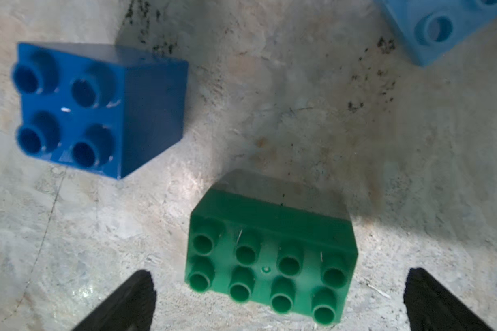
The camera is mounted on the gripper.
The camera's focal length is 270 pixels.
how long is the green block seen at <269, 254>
60 mm
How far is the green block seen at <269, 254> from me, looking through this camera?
102 mm
